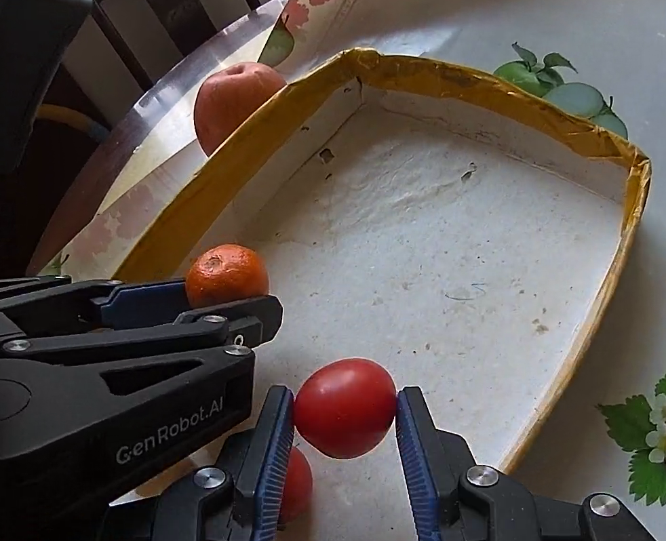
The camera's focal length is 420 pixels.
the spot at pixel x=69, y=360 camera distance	84 millimeters
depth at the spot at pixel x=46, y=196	1070 millimeters
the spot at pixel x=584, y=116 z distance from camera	195 millimeters
